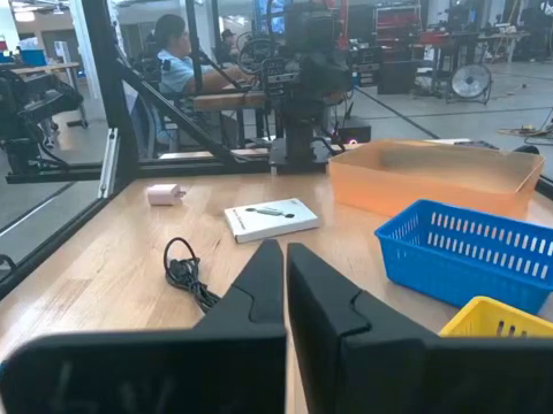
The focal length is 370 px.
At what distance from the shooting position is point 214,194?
66.3 centimetres

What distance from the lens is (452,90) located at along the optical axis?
4.371 m

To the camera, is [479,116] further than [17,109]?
Yes

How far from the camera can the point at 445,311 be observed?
0.359 meters

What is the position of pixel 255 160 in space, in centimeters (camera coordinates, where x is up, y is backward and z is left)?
(9.5, -76.4, 4.4)

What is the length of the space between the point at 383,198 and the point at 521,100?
4.647 meters

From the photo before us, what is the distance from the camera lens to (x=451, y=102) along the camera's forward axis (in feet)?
14.939

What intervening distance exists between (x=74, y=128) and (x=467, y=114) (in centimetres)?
429.7

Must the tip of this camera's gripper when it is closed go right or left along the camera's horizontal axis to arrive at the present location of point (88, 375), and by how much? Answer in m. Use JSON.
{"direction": "left", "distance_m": 0.023}

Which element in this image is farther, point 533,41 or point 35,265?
point 533,41

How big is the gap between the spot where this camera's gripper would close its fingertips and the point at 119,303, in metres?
0.336

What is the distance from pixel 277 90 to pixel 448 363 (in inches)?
21.79

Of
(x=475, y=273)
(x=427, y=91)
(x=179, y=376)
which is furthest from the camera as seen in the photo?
(x=427, y=91)

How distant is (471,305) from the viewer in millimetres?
272

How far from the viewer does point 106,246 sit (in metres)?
0.502

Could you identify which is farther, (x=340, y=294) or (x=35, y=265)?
(x=35, y=265)

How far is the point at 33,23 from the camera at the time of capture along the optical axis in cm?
373.9

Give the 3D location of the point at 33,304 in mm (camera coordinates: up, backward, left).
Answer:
(-105, -390, 262)

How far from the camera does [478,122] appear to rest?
3.889 metres

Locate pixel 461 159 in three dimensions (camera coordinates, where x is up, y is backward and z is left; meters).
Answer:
(0.078, -0.629, -0.301)

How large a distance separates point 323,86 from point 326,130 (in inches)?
9.12

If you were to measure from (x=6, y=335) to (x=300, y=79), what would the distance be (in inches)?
18.43

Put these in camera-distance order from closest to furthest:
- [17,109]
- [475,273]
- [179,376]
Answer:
[179,376] < [475,273] < [17,109]

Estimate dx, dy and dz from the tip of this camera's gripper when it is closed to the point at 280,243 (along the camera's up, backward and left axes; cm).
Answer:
(-2.9, -37.9, 0.0)

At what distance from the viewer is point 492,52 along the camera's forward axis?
4.244 m

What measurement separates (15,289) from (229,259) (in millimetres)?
251

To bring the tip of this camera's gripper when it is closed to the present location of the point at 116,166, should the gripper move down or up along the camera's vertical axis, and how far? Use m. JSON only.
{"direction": "up", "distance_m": 0.098}
